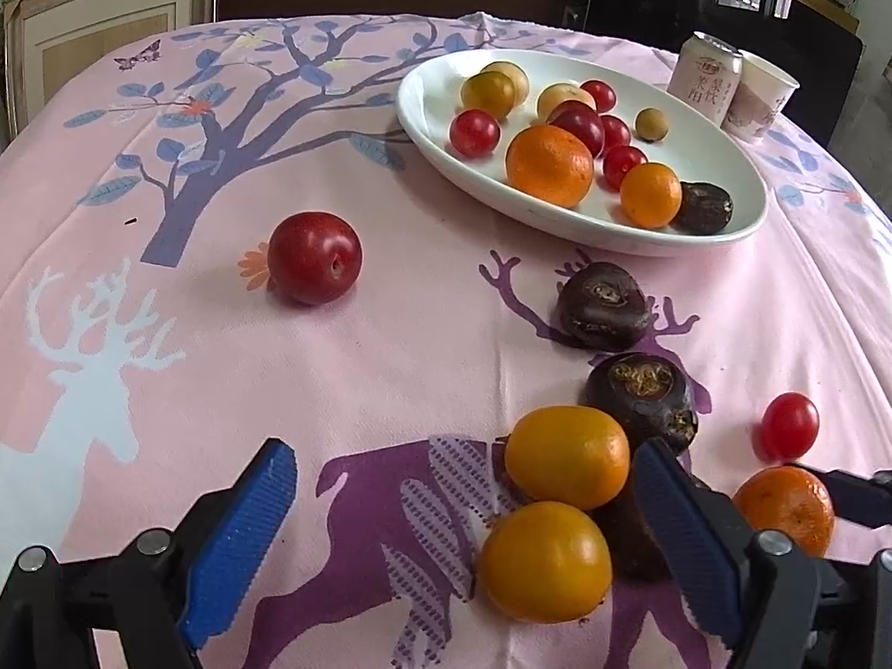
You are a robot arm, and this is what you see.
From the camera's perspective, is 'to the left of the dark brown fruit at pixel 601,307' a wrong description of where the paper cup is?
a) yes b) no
a
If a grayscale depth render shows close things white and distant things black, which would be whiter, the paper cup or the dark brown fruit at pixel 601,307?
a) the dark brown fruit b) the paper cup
a
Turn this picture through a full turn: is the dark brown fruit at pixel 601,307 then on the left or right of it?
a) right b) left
a
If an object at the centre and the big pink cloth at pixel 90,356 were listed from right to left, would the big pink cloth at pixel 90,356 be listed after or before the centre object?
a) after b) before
a
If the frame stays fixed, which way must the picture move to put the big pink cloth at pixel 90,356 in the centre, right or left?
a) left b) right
b
